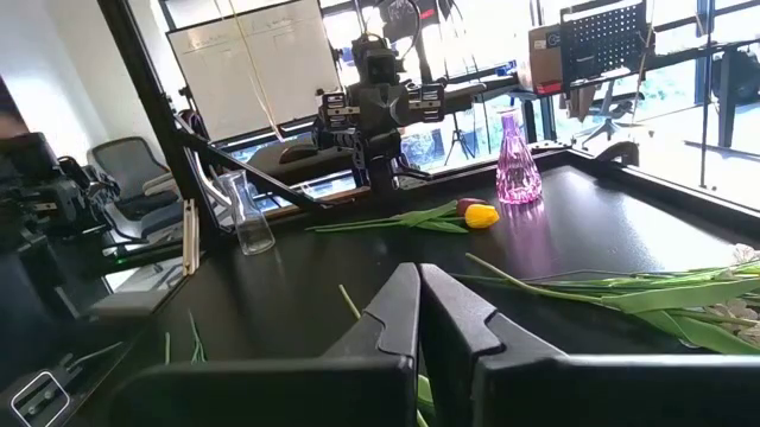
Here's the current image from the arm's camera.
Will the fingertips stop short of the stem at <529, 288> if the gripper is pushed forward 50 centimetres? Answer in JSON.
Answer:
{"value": false}
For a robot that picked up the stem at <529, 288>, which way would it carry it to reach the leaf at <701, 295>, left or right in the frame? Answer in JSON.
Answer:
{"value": "right"}
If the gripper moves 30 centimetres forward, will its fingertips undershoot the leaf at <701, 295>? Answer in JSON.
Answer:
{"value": false}
